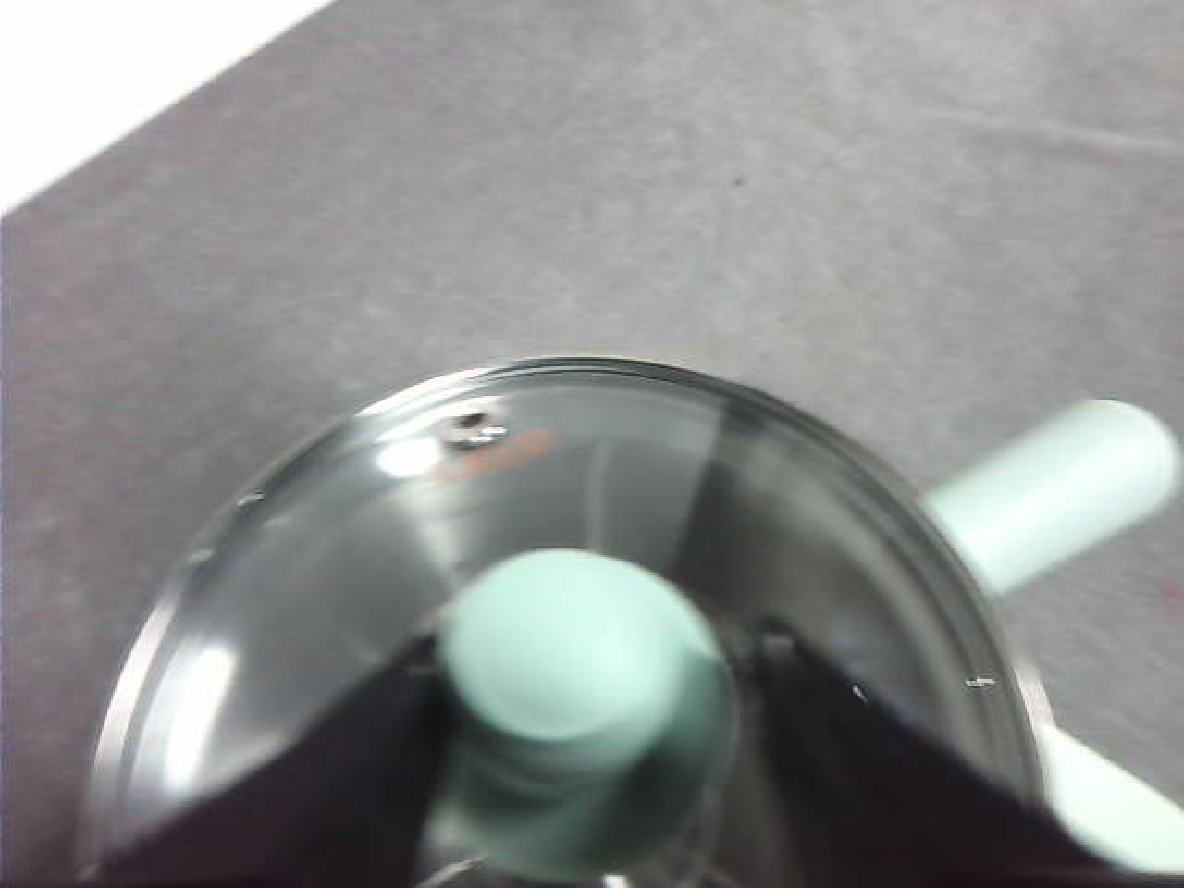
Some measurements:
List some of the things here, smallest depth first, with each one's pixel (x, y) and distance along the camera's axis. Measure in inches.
glass pot lid: [742, 500]; 7.2 in
pot with mint handle: [1092, 470]; 7.9 in

